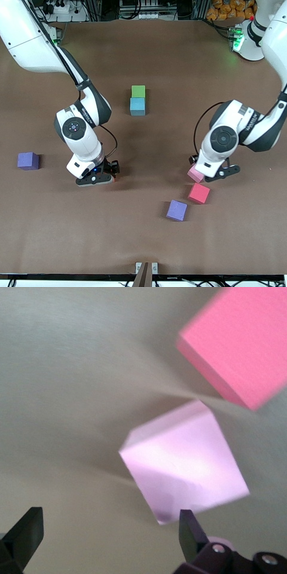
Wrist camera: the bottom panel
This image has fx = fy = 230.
[request] If I want the fingers aimed exactly at the red block at (256, 340), how do I shift them without going forward?
1: left: 8 cm / up: 11 cm 2: right: 8 cm / down: 11 cm 3: right: 8 cm / up: 11 cm 4: left: 8 cm / down: 11 cm
[reply] 3
